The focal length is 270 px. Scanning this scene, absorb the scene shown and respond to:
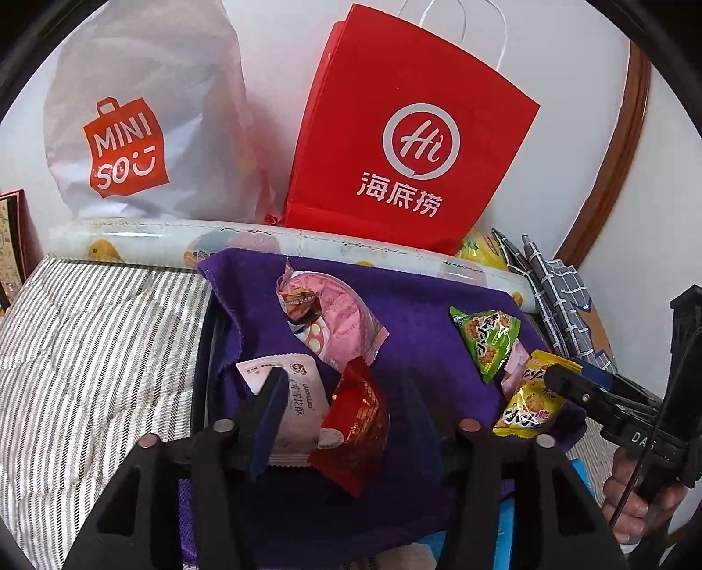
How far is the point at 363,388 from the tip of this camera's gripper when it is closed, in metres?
0.015

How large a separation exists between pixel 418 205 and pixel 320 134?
5.13 inches

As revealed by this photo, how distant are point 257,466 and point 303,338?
12.6cm

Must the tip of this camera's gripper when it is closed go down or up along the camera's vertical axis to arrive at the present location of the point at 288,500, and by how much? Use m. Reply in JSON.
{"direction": "down", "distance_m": 0.068}

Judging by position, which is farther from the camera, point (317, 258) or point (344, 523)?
point (317, 258)

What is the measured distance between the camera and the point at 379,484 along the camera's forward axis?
133 mm

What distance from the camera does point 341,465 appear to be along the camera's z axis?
0.358 ft

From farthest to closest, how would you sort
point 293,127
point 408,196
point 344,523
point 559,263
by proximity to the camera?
point 559,263, point 293,127, point 408,196, point 344,523

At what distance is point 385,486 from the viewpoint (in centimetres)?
13.3

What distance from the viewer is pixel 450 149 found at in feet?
0.757

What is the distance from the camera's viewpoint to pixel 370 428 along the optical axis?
0.124m

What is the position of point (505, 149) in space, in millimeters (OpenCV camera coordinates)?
(177, -173, 226)

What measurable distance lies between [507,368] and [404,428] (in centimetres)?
11.2

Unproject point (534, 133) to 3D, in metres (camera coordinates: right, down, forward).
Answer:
(0.345, -0.316, 0.329)

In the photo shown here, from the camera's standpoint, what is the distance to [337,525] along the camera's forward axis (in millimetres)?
108

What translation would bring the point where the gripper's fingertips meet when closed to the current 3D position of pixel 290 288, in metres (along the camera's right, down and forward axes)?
(-0.034, -0.044, 0.031)

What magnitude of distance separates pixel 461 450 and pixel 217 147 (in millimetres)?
251

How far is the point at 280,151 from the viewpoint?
0.311 metres

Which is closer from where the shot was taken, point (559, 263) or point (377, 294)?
point (377, 294)

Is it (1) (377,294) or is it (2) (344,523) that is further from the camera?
(1) (377,294)

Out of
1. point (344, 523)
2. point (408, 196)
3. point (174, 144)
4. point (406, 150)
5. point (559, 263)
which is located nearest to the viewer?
point (344, 523)

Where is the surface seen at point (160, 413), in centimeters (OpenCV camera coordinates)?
(-11.3, 6.6, 12.5)

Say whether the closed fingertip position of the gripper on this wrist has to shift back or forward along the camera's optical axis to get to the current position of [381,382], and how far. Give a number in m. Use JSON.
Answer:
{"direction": "forward", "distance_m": 0.060}

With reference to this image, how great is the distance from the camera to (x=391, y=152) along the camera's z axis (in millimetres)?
232

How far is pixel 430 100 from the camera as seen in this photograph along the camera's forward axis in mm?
193

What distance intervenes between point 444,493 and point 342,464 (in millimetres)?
85

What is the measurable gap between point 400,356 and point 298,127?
12.01 inches
